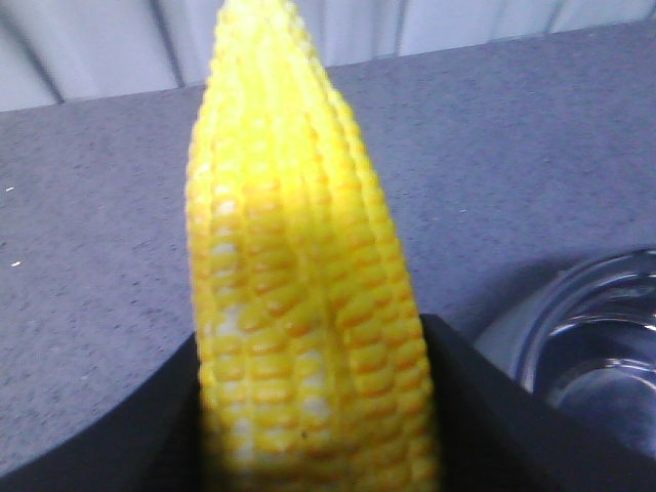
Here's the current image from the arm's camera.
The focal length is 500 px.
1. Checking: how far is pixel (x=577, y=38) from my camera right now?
Approximately 560 mm
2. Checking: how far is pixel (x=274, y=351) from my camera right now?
Approximately 83 mm
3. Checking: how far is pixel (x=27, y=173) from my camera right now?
Approximately 482 mm
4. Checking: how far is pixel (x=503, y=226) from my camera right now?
Approximately 441 mm
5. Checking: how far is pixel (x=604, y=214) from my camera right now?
Approximately 455 mm
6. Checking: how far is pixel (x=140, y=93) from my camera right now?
Approximately 530 mm
